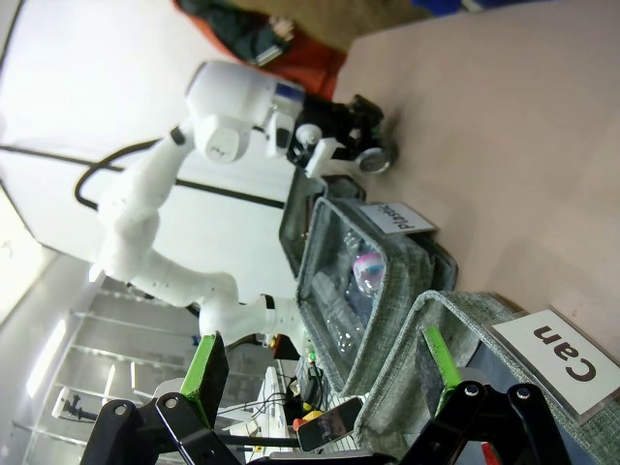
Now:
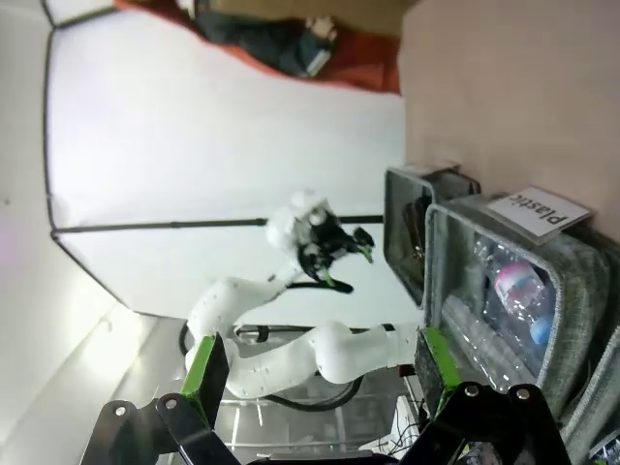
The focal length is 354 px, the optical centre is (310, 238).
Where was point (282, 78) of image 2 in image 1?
[233, 60]
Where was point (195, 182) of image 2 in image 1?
[128, 131]
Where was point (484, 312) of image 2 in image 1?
[347, 292]
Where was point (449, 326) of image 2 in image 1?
[315, 297]
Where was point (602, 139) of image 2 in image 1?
[456, 179]
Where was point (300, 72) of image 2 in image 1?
[250, 59]
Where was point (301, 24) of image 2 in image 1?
[265, 19]
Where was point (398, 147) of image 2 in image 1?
hidden
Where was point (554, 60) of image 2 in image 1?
[444, 115]
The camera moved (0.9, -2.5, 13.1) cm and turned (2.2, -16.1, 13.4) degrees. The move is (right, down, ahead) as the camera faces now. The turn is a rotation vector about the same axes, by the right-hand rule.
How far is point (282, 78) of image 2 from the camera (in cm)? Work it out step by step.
Match in image 1: (233, 60)
Lens distortion: too large to triangulate
Depth: about 115.9 cm
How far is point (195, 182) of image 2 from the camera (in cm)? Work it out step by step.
Match in image 1: (128, 131)
Lens distortion: too large to triangulate
Depth: about 130.4 cm
